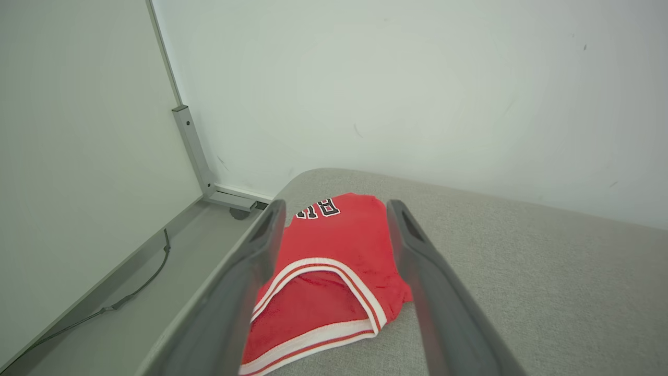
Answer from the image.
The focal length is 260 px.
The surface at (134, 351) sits 53 centimeters from the camera.
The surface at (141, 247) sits 69 centimeters from the camera.
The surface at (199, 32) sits 60 centimeters from the camera.
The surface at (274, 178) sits 79 centimeters from the camera.
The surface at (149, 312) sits 61 centimeters from the camera.
